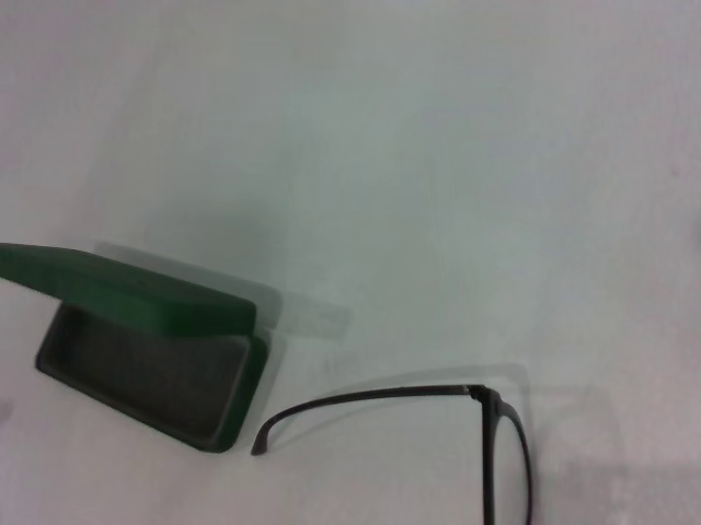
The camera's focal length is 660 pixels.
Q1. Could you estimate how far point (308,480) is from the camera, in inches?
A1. Approximately 13.6 in.

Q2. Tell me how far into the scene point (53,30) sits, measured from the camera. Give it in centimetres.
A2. Approximately 61.9 cm.

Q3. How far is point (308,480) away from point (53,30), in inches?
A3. Approximately 19.6 in.

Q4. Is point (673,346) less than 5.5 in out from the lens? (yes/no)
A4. No.

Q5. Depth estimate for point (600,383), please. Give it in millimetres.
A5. Approximately 299 mm.

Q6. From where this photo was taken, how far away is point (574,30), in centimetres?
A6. Approximately 36.5 cm.

